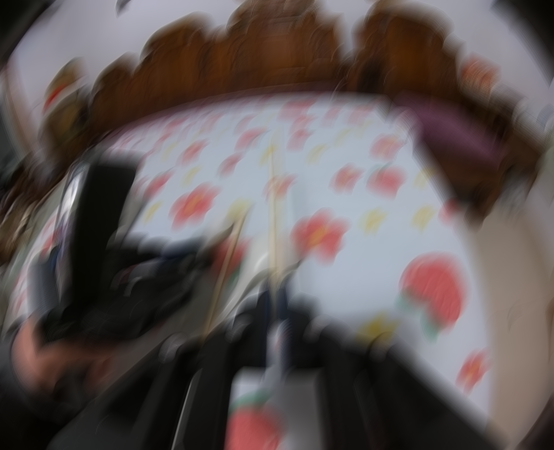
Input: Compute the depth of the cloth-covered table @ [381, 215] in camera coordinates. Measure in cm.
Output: 23.1
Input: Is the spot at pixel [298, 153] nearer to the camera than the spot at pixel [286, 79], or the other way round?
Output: spot at pixel [298, 153]
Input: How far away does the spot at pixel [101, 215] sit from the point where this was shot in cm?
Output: 7.9
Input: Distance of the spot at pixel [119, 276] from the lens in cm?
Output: 11.4
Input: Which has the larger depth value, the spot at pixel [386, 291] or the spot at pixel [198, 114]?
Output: spot at pixel [198, 114]
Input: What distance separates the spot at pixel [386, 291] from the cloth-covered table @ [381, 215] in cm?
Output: 9.8
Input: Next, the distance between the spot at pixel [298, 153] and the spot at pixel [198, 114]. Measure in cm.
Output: 47.2
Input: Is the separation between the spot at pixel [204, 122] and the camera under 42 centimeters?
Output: no
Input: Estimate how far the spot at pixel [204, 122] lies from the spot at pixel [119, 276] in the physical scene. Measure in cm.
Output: 54.9
